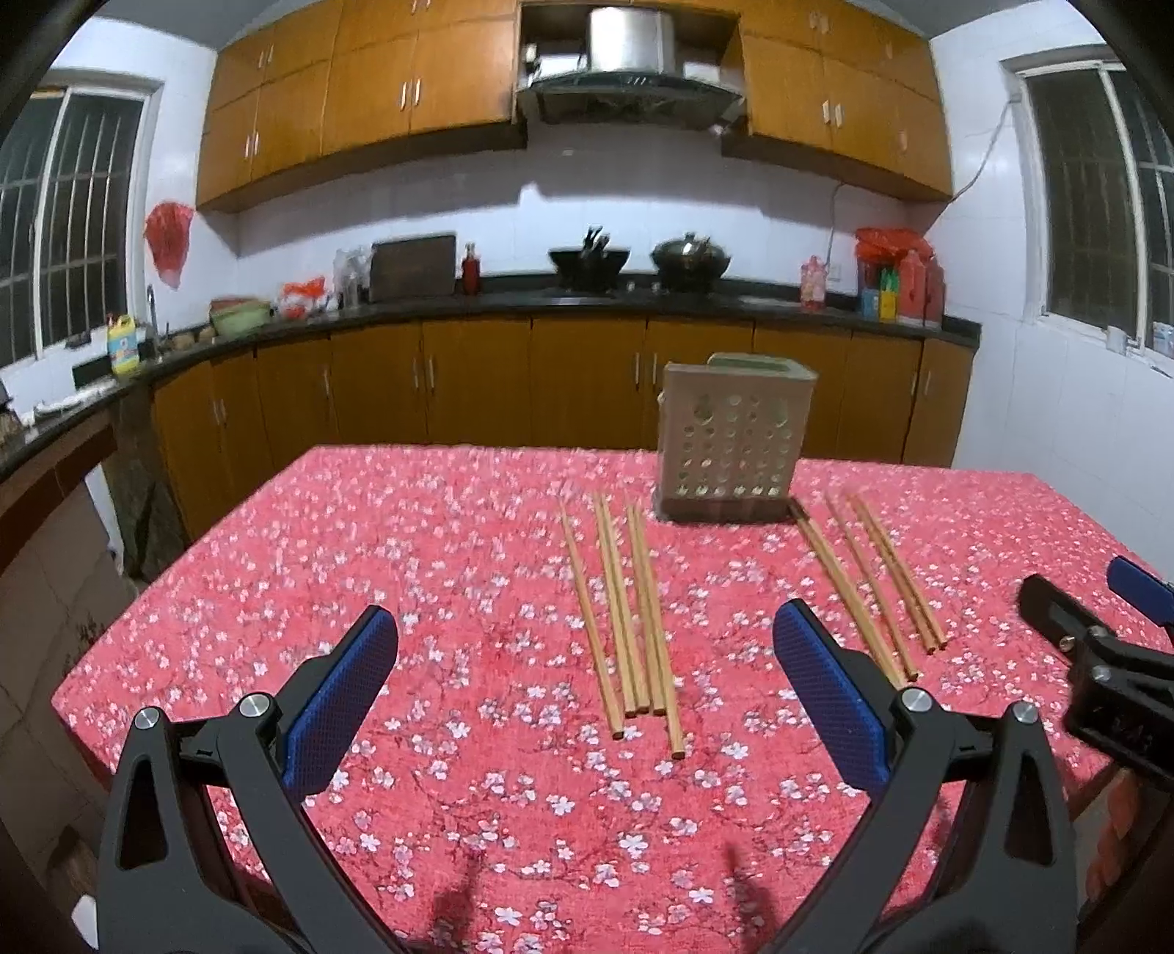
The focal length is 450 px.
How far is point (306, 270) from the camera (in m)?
1.813
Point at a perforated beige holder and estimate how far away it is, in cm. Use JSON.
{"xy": [735, 412], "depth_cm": 36.6}
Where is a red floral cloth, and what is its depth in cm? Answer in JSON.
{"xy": [483, 809], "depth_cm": 16.7}
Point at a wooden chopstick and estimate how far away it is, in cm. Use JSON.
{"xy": [577, 564], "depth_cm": 35.2}
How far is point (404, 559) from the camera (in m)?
0.352
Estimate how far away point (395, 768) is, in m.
0.181
